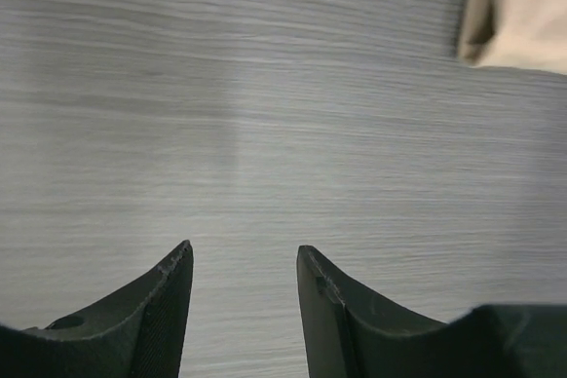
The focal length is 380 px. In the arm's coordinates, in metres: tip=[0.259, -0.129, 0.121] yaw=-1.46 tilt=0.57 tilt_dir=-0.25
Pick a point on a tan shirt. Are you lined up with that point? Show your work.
Tan shirt: at (518, 17)
Where the gripper would land: (212, 177)
Offset right in the picture ≈ 0.183 m
Offset up in the picture ≈ 0.096 m
Picture right, in the arm's axes = (cos(yaw), sin(yaw)) = (cos(-1.46), sin(-1.46)) = (0.111, -0.994)
Picture up, in the arm's axes = (-sin(yaw), cos(yaw)) = (0.994, 0.111)
Move = offset right × picture right + offset up × picture up = 0.183 × (0.111, -0.994) + 0.096 × (0.994, 0.111) = (0.116, -0.171) m
Target = tip + move = (0.259, -0.129) + (0.116, -0.171) = (0.375, -0.300) m
Distance to move = √(0.116² + (-0.171)²) = 0.207 m
Lined up (within 0.02 m)? 0.207 ≥ 0.02, so no
